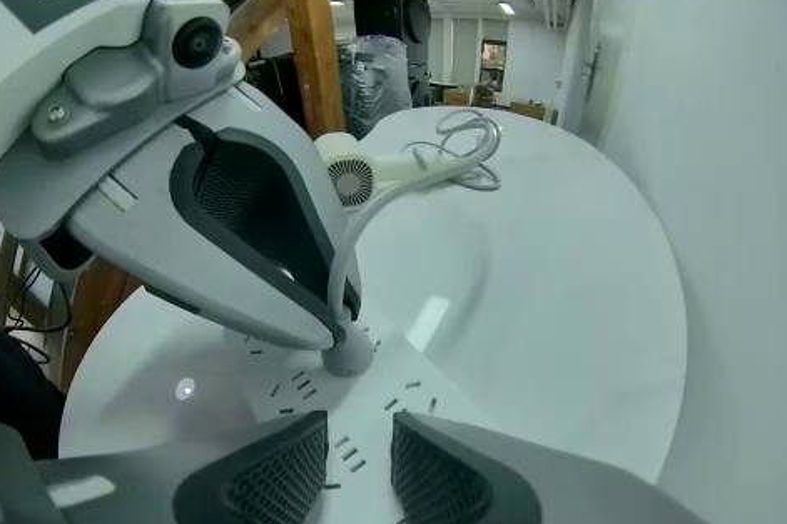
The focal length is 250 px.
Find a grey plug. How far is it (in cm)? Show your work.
Location: (346, 354)
Opposite edges: (333, 375), (365, 334)
Apparent size = sqrt((365 - 333)^2 + (375 - 334)^2) = 52 px
True size: about 2.7 cm
Distance from the camera = focal length * true size / apparent size = 250 * 2.7 / 52 = 13.0 cm
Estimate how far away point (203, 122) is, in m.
0.09
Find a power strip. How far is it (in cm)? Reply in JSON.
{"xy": [350, 521], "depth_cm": 8.4}
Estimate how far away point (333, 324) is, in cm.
11.6
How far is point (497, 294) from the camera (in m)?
0.19
